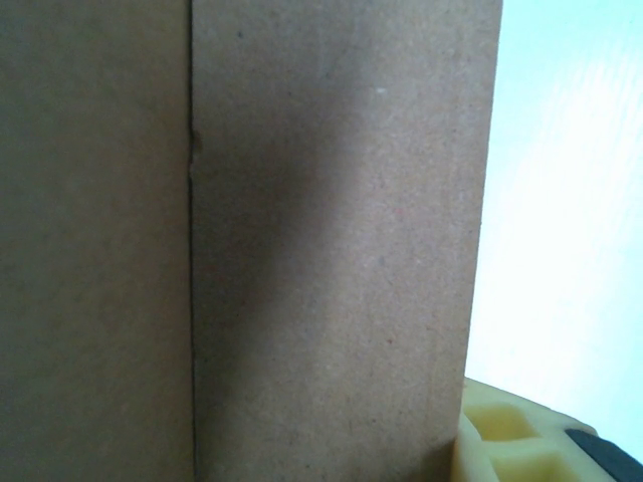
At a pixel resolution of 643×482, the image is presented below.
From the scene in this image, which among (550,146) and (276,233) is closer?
(276,233)

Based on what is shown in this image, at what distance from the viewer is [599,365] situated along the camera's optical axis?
0.154m

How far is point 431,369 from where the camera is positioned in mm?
61

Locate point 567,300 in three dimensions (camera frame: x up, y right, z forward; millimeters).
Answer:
(-23, 97, 151)

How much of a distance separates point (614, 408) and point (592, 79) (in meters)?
0.127

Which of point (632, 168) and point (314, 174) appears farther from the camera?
point (632, 168)

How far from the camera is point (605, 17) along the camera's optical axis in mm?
138

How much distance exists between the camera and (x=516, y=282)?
0.152 metres

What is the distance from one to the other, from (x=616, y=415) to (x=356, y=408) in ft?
0.506

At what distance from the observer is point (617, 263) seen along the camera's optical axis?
0.148 meters

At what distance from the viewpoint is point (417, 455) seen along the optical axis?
0.063 meters

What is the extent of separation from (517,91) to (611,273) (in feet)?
0.255

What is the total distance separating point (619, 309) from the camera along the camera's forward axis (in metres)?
0.150

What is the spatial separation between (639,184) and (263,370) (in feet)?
0.522

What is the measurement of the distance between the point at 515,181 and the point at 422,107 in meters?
0.109

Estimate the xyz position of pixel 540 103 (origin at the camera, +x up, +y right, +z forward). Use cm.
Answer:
(5.0, 8.2, 14.4)

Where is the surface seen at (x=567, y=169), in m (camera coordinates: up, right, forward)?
(0.027, 0.093, 0.146)

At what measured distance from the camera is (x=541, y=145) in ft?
0.477

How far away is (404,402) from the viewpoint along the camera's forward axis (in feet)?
0.200

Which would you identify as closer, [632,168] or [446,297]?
[446,297]

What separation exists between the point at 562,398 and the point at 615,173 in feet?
0.294
